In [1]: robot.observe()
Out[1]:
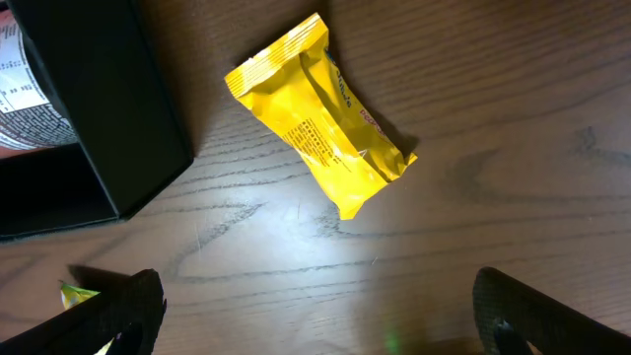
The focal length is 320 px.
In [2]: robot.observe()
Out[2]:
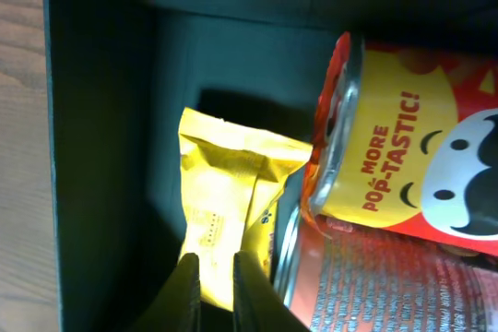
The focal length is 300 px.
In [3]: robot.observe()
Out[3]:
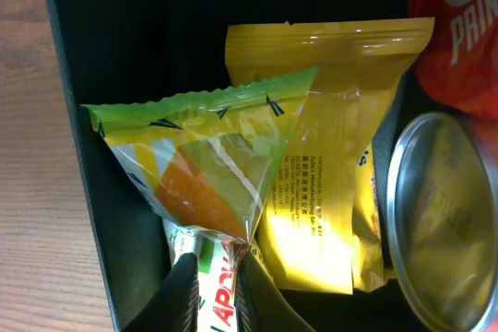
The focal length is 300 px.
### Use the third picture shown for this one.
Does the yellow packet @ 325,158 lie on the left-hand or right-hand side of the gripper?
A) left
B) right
B

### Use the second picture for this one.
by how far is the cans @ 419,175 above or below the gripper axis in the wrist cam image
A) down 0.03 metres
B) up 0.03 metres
B

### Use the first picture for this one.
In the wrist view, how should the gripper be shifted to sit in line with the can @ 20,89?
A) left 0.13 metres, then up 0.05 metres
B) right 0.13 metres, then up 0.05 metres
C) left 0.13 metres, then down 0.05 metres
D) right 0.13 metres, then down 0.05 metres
A

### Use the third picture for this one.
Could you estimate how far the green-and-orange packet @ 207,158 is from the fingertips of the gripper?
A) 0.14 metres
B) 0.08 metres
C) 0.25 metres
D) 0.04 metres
D

